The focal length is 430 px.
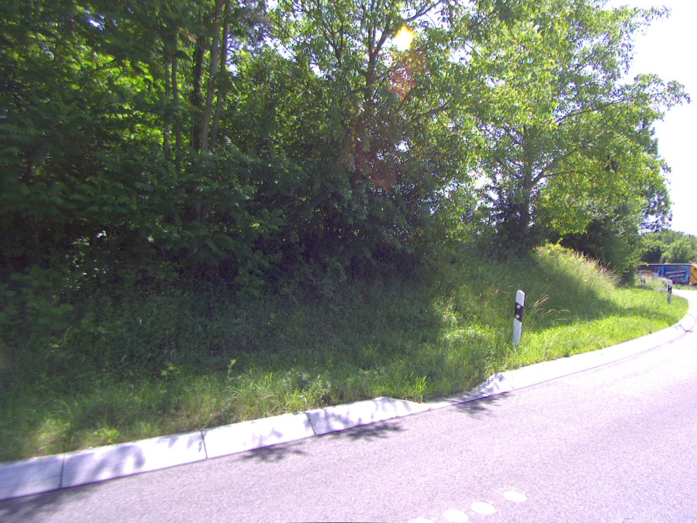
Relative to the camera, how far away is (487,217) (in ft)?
56.2

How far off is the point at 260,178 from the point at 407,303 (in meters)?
4.17

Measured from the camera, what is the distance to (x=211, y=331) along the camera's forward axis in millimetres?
7004

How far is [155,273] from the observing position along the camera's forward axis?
7296 mm

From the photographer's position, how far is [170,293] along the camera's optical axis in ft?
23.9

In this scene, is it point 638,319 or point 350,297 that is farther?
point 638,319

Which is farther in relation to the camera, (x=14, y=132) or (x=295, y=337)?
(x=295, y=337)

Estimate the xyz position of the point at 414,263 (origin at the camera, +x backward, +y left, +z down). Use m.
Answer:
(-10.84, -1.65, 0.06)

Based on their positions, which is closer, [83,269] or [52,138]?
[52,138]

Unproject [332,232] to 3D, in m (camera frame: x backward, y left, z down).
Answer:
(-9.44, 0.36, -0.60)

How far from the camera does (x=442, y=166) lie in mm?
9659

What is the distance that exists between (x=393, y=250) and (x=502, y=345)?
4850mm

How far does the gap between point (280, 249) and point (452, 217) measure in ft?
16.8

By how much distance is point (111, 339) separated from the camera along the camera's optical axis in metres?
6.47

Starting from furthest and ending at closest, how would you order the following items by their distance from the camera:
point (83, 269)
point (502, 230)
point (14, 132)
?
point (502, 230), point (83, 269), point (14, 132)

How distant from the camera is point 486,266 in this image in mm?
13990

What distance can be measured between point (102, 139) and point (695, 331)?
13.7m

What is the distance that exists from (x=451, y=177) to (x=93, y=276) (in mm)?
7692

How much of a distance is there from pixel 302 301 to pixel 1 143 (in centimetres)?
541

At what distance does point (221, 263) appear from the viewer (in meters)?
8.66

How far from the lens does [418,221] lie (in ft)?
33.9

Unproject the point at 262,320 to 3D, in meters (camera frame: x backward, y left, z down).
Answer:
(-7.76, 1.57, 1.03)

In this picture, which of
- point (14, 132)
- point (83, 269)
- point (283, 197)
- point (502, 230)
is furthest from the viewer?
point (502, 230)
